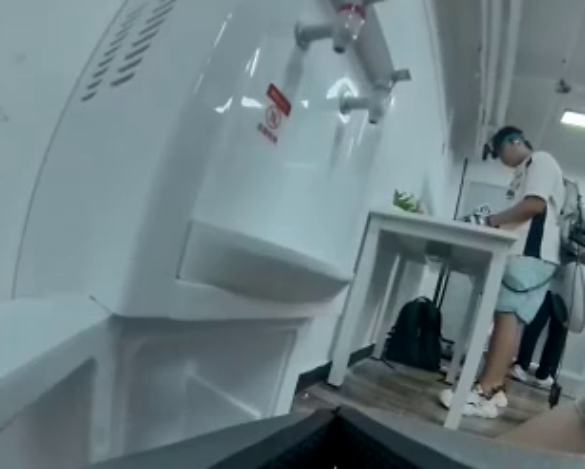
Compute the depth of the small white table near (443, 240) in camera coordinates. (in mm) Approximately 1000 mm.
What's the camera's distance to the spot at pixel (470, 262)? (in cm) 120.4 cm or so.
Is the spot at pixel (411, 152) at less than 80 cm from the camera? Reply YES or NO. NO.
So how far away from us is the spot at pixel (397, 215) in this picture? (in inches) 43.5 in.
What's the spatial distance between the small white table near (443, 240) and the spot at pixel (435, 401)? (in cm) Best guess: 82.0 cm.
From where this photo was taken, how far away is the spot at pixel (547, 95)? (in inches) Its depth is about 111.2 in.
